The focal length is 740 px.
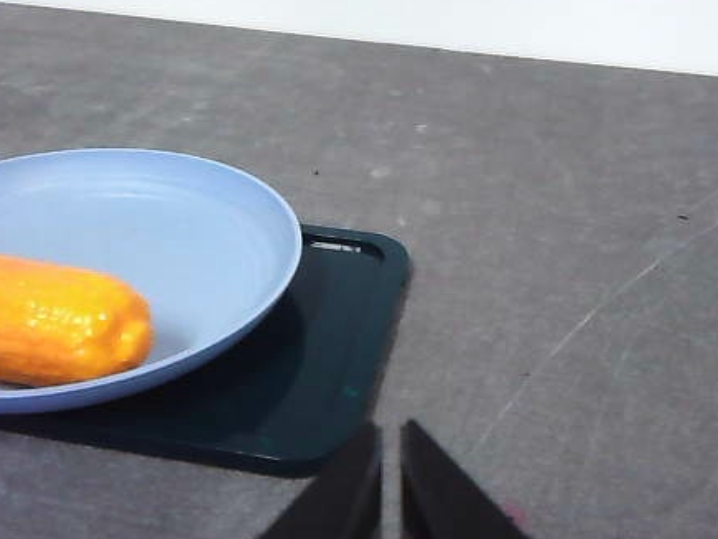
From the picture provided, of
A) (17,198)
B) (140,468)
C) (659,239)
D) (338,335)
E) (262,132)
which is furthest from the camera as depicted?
(262,132)

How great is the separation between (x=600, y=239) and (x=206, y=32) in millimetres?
472

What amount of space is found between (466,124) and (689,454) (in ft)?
1.100

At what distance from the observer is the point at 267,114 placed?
0.564m

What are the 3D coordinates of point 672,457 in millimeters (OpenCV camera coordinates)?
(122, 73, 287)

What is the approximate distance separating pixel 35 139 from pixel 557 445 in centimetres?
40.0

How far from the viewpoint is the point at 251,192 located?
39.3 cm

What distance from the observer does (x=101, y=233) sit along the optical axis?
0.392m

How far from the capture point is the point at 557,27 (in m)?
0.685

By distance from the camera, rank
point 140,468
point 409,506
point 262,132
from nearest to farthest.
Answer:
point 409,506, point 140,468, point 262,132

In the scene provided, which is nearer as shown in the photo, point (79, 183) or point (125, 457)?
point (125, 457)

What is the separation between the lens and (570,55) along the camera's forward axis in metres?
0.695

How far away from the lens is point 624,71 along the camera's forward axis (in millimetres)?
687

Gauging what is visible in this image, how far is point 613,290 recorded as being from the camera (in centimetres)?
38.1

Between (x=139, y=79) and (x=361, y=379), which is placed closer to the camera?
(x=361, y=379)

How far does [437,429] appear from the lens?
0.295 m

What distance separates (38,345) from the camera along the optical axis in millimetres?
268

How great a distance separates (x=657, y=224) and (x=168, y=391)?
0.301 m

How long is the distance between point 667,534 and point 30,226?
12.86 inches

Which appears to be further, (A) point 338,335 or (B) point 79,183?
(B) point 79,183

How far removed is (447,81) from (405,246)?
28.2 centimetres

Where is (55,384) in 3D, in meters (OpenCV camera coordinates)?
(-0.111, 0.042, 0.277)

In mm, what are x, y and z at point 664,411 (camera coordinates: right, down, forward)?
(128, 59, 307)
